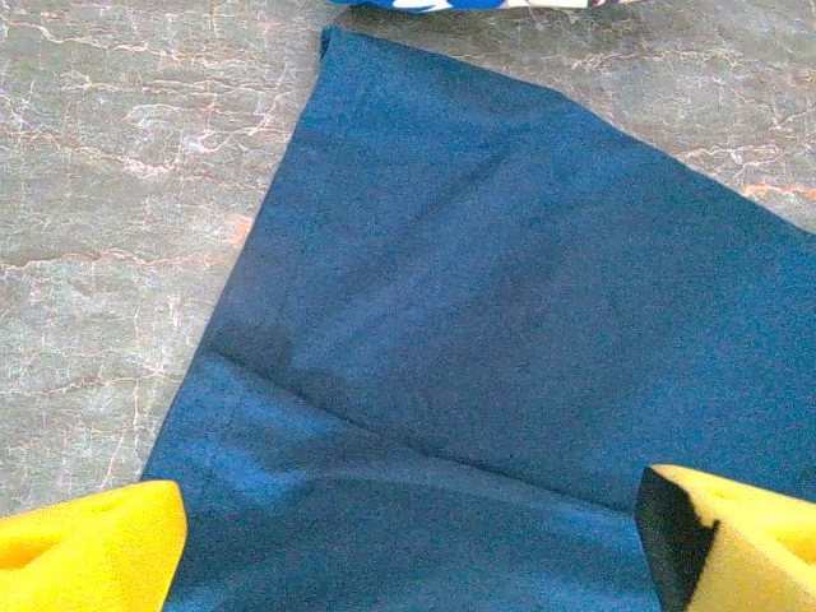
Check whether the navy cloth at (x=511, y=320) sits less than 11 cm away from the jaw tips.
no
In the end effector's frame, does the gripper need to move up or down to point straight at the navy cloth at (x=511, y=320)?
down
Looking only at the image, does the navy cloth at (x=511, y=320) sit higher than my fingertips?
yes
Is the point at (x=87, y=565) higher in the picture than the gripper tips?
no
